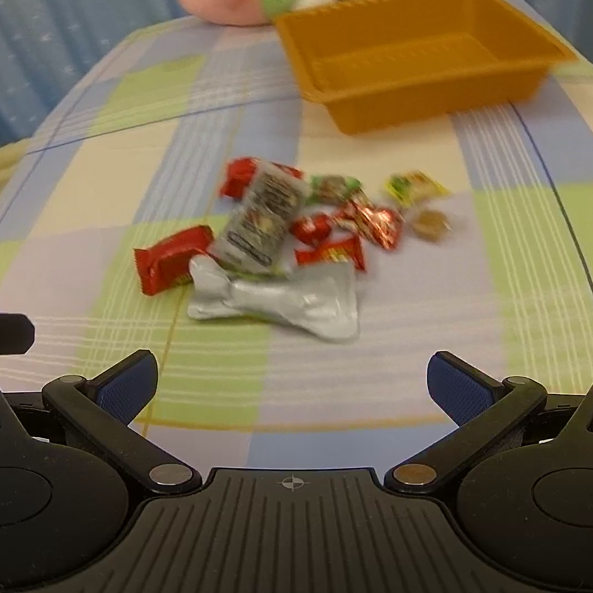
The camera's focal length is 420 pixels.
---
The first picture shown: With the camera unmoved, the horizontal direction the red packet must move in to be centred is right.
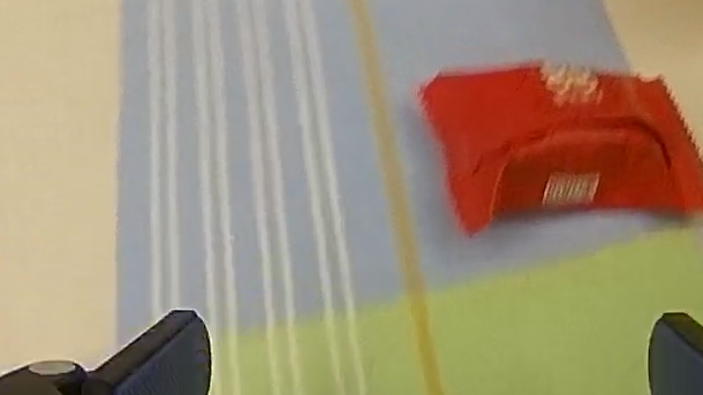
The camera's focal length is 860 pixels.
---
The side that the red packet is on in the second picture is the right.
